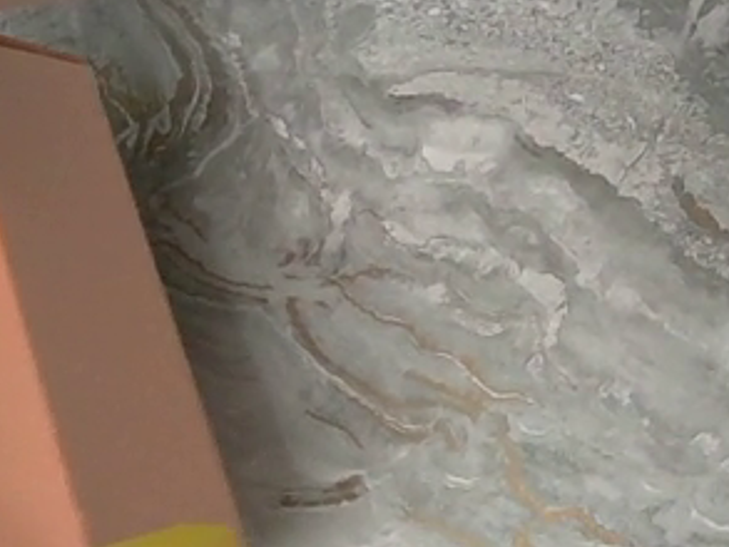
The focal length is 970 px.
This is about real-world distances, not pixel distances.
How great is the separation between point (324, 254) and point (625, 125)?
8.5 cm

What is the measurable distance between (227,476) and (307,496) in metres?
0.024

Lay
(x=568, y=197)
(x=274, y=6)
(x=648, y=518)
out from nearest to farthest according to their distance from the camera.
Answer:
(x=648, y=518)
(x=568, y=197)
(x=274, y=6)

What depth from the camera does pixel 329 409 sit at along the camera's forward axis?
9.84 inches

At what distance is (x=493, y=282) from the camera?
0.233 metres

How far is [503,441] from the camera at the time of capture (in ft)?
0.741

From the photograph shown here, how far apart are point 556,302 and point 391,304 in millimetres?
43

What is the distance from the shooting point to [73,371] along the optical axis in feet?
0.753

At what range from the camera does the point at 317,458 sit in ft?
0.820

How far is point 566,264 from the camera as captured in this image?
22.4 centimetres

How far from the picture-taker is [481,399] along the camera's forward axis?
0.230m

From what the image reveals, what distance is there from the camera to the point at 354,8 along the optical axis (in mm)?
266

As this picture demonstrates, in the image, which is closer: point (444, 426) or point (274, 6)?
point (444, 426)

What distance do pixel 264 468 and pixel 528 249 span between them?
0.287 feet

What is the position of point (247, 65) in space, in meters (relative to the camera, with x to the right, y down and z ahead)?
(-0.033, -0.059, 0.281)

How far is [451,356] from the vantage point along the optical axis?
236mm

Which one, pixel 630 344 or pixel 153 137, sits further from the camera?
pixel 153 137

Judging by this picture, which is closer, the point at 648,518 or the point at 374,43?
the point at 648,518

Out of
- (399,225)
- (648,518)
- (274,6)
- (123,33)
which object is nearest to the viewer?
(648,518)

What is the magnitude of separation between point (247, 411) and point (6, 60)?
4.23 inches

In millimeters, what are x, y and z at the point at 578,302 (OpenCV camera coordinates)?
(49, 7, 222)

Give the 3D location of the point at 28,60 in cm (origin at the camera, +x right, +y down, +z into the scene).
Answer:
(-8.5, -5.5, 26.3)

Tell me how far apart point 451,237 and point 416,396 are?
0.039 metres
